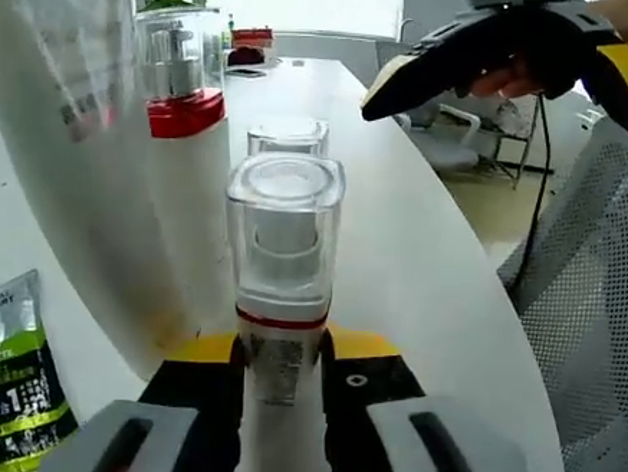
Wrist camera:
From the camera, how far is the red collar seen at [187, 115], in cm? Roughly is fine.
10cm.
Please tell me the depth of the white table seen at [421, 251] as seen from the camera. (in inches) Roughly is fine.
10in.
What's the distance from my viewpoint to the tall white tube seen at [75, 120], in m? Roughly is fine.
0.05m.
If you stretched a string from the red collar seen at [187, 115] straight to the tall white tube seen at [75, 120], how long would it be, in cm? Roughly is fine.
6cm.
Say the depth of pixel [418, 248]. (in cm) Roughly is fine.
25cm.
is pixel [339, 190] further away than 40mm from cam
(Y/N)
Y.
